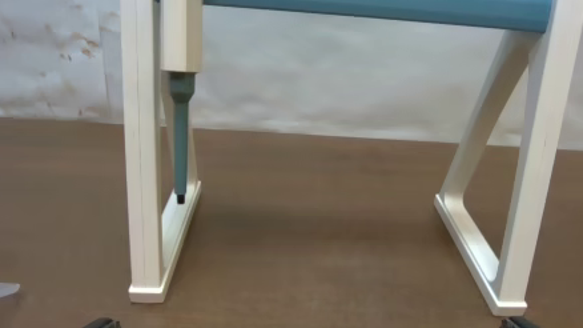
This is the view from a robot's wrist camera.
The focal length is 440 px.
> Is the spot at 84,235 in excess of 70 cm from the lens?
Nope
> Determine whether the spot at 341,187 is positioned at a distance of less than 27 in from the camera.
Yep
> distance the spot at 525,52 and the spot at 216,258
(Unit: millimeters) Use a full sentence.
A string stretched from the spot at 525,52 to the spot at 216,258 would measure 293 mm.
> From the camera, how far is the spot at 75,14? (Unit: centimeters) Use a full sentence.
In camera coordinates, the spot at 75,14 has a depth of 56.1 cm.
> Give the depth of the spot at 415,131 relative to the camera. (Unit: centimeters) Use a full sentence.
Along the camera's viewing axis, the spot at 415,131 is 63.0 cm out.
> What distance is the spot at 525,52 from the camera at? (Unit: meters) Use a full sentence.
The z-distance from the camera to the spot at 525,52 is 0.313 m.
